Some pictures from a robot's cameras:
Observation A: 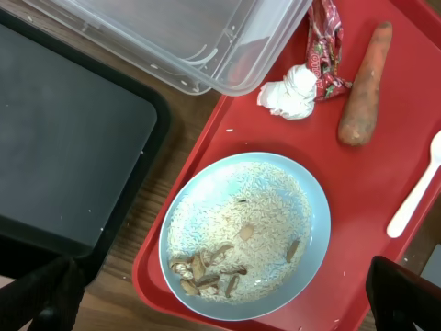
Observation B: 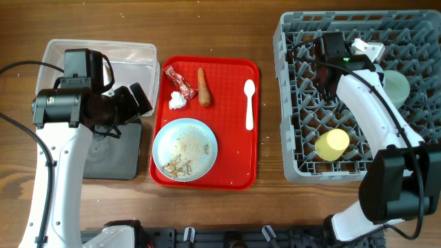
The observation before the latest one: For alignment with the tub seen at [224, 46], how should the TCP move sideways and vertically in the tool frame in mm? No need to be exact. right 0 / up 51
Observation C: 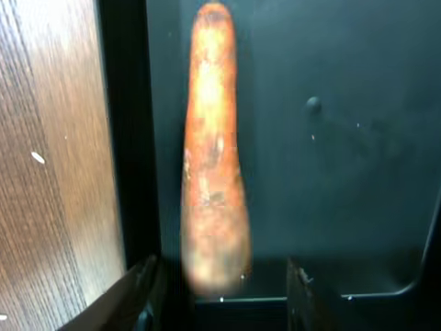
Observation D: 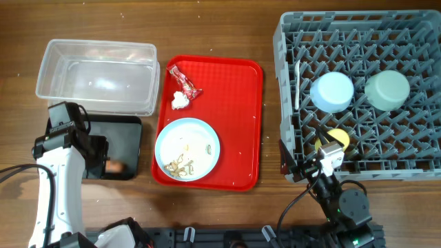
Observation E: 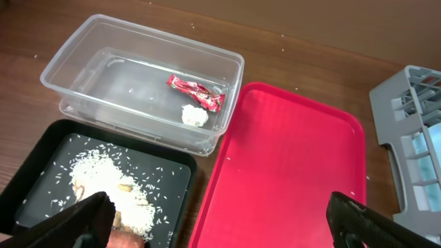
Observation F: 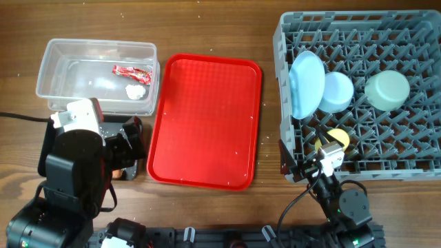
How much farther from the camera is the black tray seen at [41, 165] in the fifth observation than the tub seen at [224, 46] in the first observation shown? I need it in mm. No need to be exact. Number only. 108
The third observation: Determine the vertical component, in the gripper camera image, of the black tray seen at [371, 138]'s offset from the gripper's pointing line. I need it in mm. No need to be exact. up 14
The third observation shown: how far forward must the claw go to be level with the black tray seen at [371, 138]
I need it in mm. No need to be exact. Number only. 83
